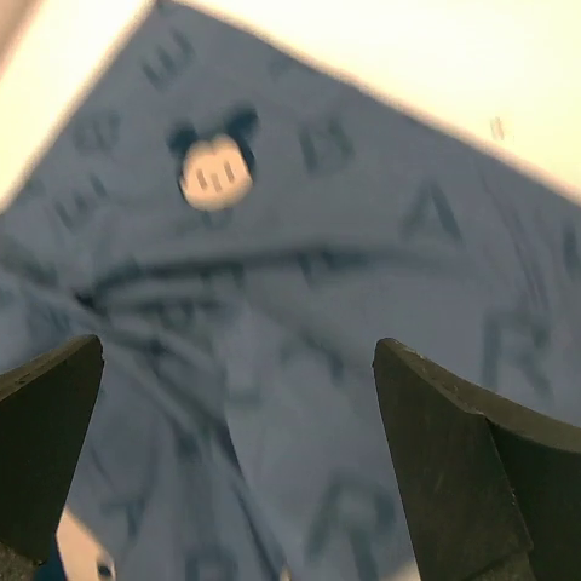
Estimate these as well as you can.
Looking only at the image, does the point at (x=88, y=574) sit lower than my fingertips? Yes.
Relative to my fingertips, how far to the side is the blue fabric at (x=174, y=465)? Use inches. Probably 2.4 inches left.
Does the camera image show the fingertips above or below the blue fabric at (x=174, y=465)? In the camera image, the fingertips are above the blue fabric at (x=174, y=465).
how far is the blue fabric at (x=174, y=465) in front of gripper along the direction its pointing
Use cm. That'd be 6.0 centimetres.
